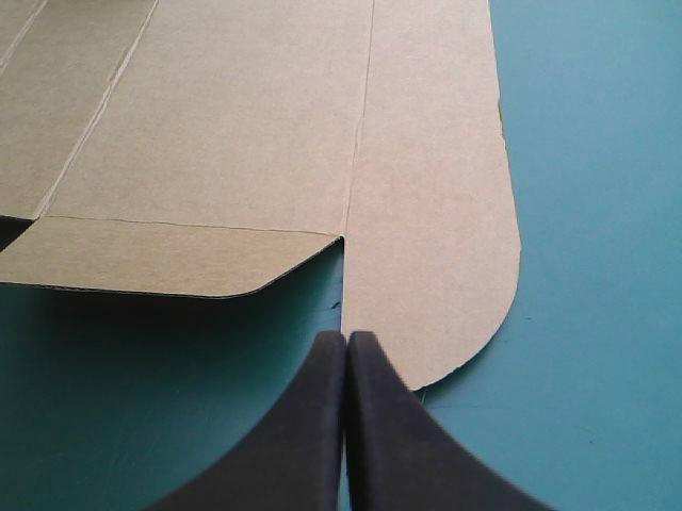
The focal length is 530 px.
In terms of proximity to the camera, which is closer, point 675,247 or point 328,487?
point 328,487

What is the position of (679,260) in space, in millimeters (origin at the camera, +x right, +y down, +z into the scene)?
(183, 16, 286)

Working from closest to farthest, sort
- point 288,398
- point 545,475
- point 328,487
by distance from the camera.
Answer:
point 328,487, point 288,398, point 545,475

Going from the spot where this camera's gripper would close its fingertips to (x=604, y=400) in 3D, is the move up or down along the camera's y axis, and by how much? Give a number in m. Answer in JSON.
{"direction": "down", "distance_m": 0.046}

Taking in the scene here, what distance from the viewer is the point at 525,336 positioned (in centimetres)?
26.4

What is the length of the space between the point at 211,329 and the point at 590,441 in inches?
7.33

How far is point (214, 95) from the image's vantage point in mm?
381

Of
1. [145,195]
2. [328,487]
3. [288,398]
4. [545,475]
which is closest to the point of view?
[328,487]

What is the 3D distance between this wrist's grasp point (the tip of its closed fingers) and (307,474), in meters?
0.056

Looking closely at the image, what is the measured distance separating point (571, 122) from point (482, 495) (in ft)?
1.108

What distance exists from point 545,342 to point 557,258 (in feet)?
0.172

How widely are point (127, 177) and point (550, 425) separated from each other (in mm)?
280

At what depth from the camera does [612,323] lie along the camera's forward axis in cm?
26.7

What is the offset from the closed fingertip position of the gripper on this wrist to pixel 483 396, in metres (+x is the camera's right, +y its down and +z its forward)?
(0.066, 0.045, 0.125)

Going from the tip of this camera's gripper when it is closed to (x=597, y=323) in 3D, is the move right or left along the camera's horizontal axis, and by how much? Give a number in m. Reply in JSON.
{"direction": "right", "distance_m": 0.128}

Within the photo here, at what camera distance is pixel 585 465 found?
22.9cm

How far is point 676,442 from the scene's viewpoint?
0.764 ft

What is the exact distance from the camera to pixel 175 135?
14.14 inches

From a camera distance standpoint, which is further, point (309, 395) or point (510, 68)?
point (510, 68)

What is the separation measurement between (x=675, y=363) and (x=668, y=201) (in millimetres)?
104

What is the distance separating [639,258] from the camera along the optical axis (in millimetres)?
289

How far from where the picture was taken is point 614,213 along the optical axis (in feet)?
1.009

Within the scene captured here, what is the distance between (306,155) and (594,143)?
0.185 m

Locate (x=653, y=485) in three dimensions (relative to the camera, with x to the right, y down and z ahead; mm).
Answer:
(133, 108, 224)

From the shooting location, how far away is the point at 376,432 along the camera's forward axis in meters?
0.078

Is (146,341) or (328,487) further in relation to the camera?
(146,341)

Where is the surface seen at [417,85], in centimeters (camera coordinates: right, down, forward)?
(5.6, -10.5, 38.2)
